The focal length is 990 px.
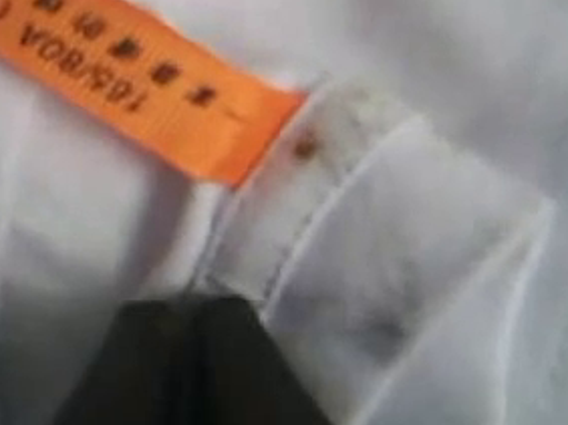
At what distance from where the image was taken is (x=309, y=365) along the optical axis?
0.12 meters

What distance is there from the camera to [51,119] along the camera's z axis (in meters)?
0.12

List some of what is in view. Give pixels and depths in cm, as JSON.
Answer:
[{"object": "orange tag", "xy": [85, 29], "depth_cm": 10.7}]

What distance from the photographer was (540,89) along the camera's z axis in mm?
124

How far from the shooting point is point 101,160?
0.12 meters

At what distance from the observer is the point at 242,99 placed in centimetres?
11.5

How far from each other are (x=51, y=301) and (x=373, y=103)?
0.149 feet

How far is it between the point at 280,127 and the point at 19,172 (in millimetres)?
32

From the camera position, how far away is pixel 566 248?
0.13 meters

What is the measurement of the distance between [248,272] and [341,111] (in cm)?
2.2

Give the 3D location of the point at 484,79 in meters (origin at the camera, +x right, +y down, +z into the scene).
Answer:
(0.024, -0.016, 0.123)

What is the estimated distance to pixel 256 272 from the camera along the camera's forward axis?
120 mm

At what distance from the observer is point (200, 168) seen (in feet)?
0.38

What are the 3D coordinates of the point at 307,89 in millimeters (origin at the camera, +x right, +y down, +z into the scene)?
(3, -15, 121)
